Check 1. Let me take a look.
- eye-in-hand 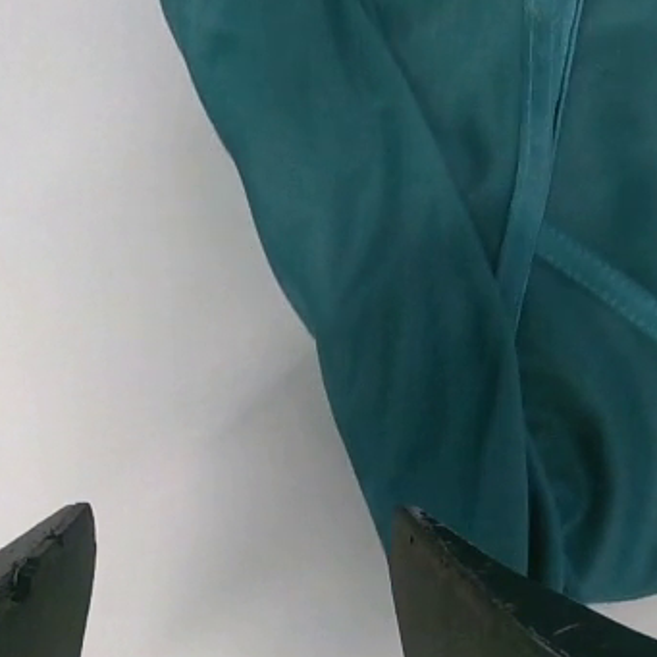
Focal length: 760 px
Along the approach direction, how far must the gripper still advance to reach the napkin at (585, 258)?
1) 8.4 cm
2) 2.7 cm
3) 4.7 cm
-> 1
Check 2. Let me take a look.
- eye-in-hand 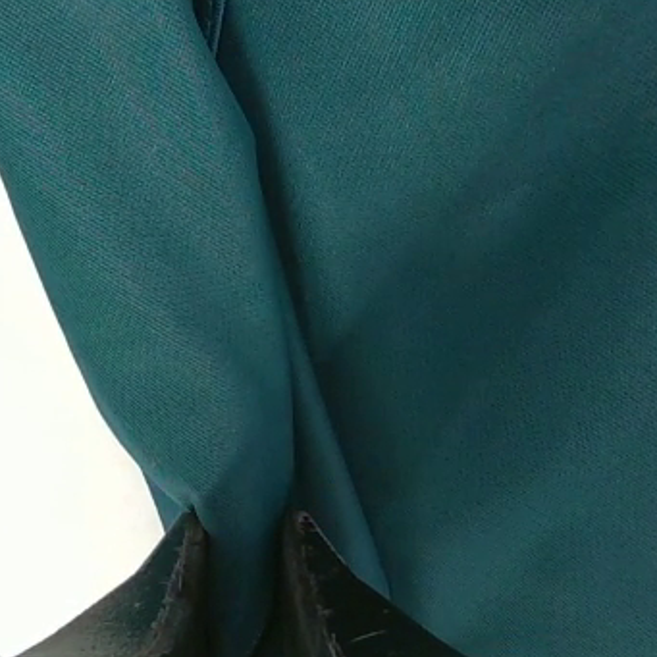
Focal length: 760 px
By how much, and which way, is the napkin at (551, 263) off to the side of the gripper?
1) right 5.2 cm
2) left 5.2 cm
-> 1
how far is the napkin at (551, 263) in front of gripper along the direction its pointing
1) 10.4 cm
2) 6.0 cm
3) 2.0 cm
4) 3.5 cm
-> 3
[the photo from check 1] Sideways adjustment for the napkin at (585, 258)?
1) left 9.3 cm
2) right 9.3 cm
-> 2
